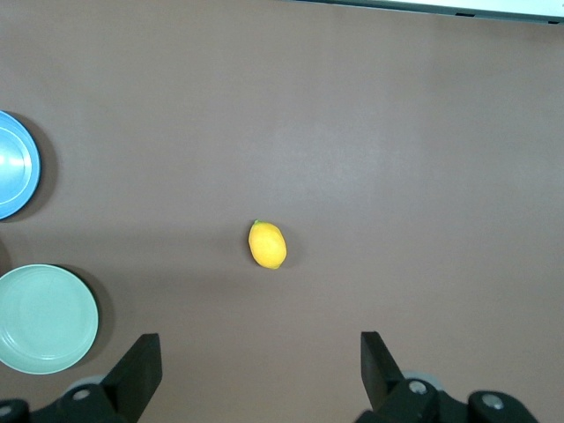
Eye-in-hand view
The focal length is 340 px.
1. Which one is closer to the lens, the lemon @ (266, 244) or the surface at (536, 384), in this image? Use a full sentence.
Between the lemon @ (266, 244) and the surface at (536, 384), the one closer to the camera is the lemon @ (266, 244).
2. How much distance separates the camera from the surface at (525, 261)? [cm] Use a full sentence.
The surface at (525, 261) is at a depth of 65.1 cm.
3. Tell me the distance between the camera and the surface at (429, 181). [cm] Use a full sentence.
Relative to the camera, the surface at (429, 181) sits at a depth of 63.4 cm.
4. Let me know the depth of the surface at (445, 375). [cm] Use a full sentence.
From where the picture was taken, the surface at (445, 375) is about 65.8 cm away.
5. is the camera less than 90 cm away from the surface at (231, 134)
yes
